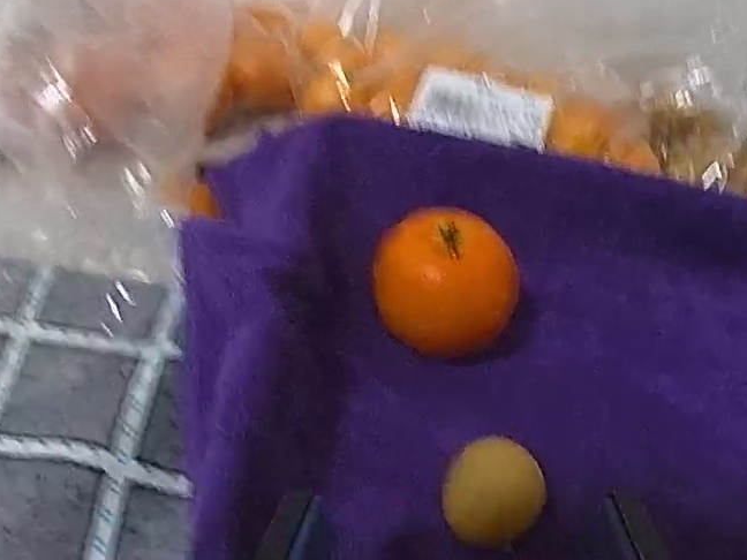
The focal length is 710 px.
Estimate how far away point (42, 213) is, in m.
0.196
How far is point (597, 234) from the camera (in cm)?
25.9
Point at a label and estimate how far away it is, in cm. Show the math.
Location: (483, 103)
Opposite edges: (414, 95), (550, 121)
Span in the image = sqrt((550 - 414)**2 + (121 - 95)**2) = 138 px
Actual span ~ 5.9 cm
Distance = focal length * actual span / span in the image = 710 * 5.9 / 138 = 30.4 cm
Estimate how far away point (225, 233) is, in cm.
18.2
